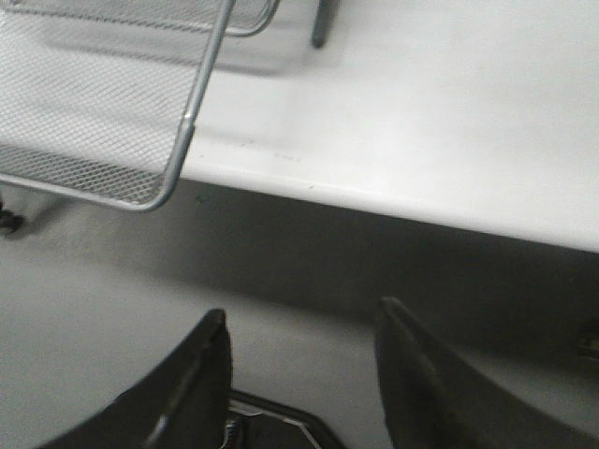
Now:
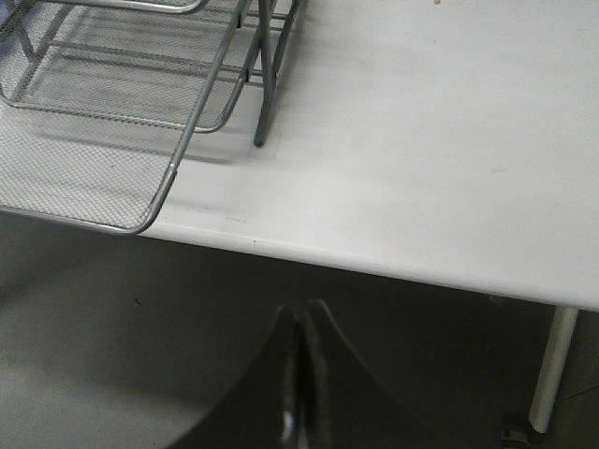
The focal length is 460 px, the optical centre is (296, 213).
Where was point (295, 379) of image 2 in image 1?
on the gripper
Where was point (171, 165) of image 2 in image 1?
[186, 115]
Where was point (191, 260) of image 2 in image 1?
hidden
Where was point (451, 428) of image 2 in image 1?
[527, 336]
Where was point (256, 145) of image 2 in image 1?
[315, 46]
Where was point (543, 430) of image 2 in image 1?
out of view
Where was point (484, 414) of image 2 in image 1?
[565, 324]
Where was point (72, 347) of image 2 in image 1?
[141, 244]
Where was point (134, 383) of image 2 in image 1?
[202, 279]
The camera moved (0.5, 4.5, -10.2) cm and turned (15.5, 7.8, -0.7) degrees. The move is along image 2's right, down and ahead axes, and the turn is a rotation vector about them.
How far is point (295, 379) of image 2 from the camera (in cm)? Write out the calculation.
Match in image 1: it moves with the camera, so can't triangulate
Estimated depth ≈ 8.0 cm
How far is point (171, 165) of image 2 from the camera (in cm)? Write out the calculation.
Match in image 1: (186, 115)
Lens distortion: small
Without the rotation = (186, 115) rotated by (-15.5, -7.8, 0.7) degrees = (120, 238)
Shift in y = 238 - 165 = 73 px
Pixels from centre = 238 - 213 = 25 px
Depth = (focal length · move down - pixels from centre · move ahead) / shift = (460 · 4.5 - 25 · (-10.2)) / 73 = (2070 - (-255)) / 73 = 2325 / 73 = 31.8 cm
